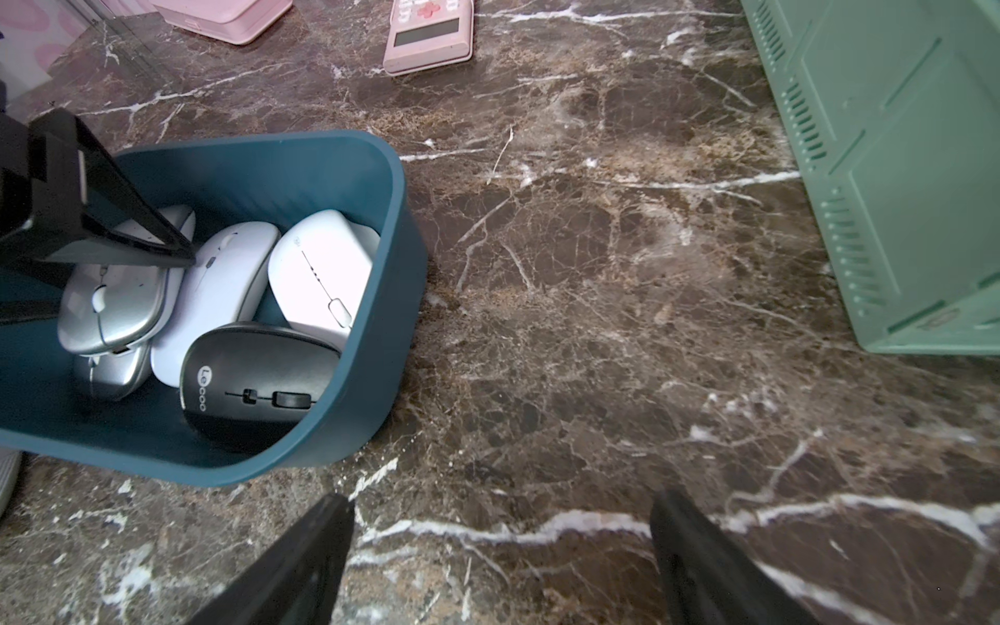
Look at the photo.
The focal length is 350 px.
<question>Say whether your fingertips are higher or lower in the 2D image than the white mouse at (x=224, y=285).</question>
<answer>Lower</answer>
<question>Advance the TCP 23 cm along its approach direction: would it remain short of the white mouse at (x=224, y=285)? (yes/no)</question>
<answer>No</answer>
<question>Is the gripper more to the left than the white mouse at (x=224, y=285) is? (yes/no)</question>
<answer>No</answer>
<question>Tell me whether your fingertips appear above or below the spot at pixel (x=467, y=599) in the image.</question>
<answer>Above</answer>
